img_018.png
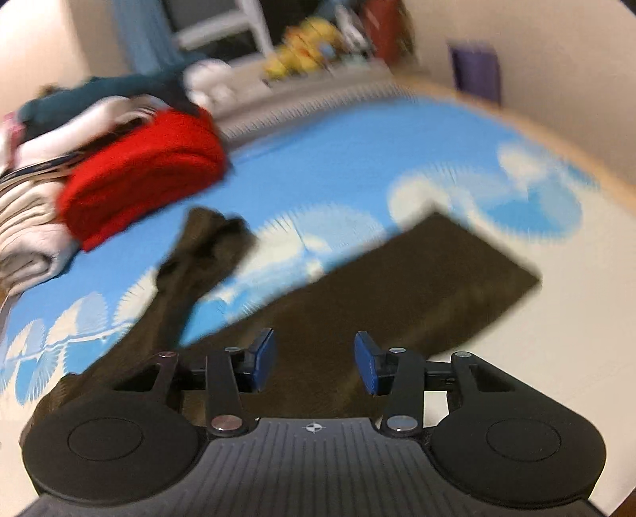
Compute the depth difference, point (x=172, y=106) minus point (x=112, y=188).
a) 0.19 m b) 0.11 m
b
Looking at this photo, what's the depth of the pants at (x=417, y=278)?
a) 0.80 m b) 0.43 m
b
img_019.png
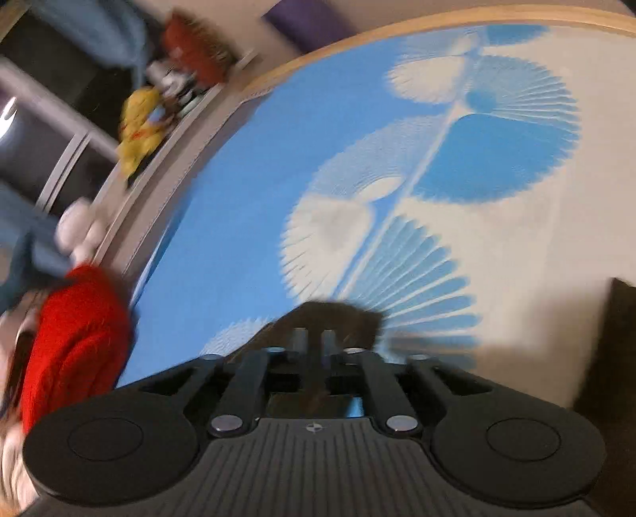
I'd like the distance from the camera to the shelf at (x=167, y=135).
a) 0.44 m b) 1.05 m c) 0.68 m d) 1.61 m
b
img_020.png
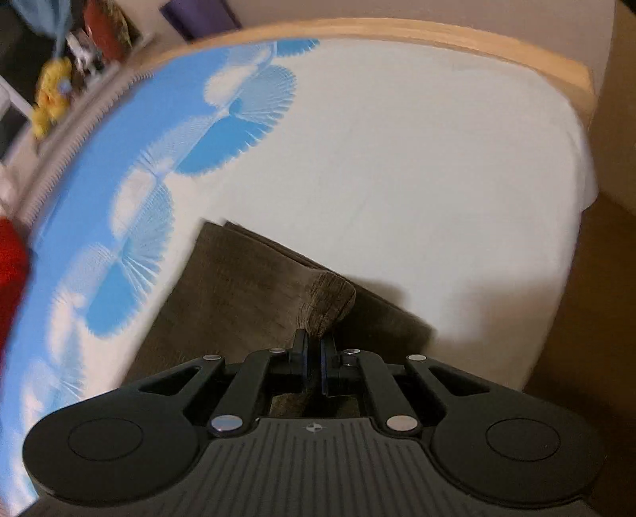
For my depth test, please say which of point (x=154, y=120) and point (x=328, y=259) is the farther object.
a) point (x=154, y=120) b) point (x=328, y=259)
a
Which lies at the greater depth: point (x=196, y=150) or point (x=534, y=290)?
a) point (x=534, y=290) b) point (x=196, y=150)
b
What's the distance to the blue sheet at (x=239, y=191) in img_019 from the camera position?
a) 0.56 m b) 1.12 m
a
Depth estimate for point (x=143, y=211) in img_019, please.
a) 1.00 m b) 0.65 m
a
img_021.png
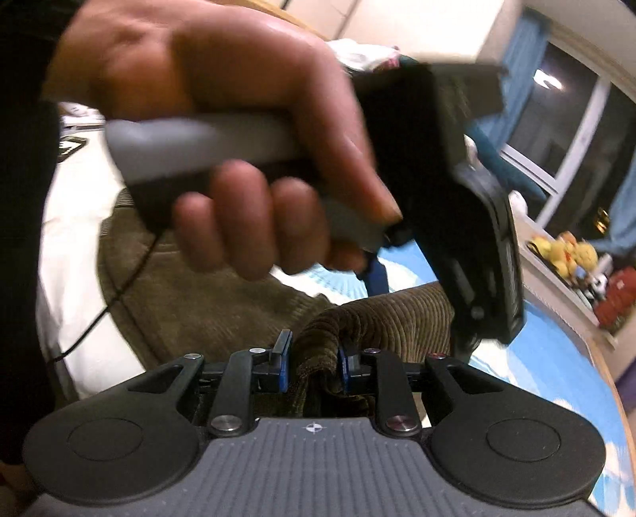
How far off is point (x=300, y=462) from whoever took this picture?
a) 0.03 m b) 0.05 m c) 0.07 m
b
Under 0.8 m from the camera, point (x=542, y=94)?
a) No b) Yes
a
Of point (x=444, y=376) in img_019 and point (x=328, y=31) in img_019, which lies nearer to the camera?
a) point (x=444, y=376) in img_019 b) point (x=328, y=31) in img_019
a
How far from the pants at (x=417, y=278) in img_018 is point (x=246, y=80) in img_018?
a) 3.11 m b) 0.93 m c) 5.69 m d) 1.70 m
d
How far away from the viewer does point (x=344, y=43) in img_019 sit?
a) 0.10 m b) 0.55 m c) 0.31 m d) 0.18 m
b
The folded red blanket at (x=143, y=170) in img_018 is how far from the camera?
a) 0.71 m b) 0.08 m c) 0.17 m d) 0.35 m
a
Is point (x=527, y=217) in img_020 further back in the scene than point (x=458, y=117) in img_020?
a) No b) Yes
a
